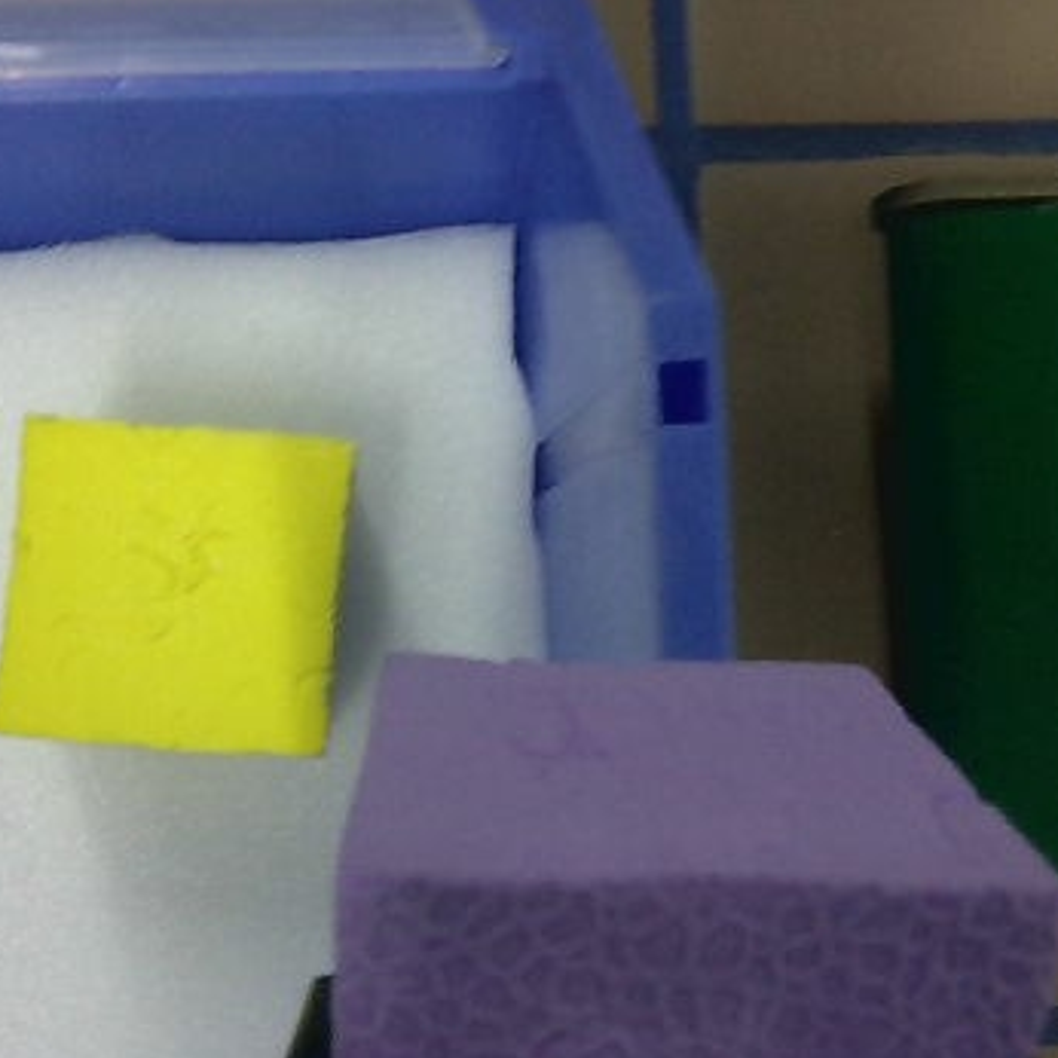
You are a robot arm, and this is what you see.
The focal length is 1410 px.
the yellow block seen at (172, 594) aperture needed (millimetres) ... 60
farther object (the purple block seen at (695, 970) | the yellow block seen at (172, 594)) ... yellow block
distance from the purple block seen at (695, 970) to the yellow block seen at (172, 594) (millimetres) ... 165
